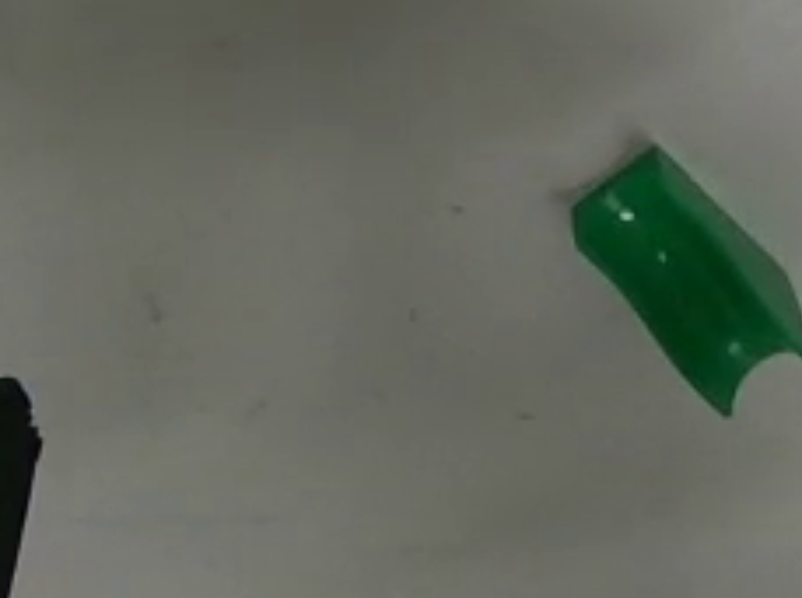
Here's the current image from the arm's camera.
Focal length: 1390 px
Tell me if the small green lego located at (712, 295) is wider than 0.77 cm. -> yes
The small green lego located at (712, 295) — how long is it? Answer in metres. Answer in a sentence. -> Taking its longest dimension, the small green lego located at (712, 295) measures about 0.033 m.
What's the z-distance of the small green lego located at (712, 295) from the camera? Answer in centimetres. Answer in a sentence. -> From the lens, the small green lego located at (712, 295) is about 18.8 cm away.
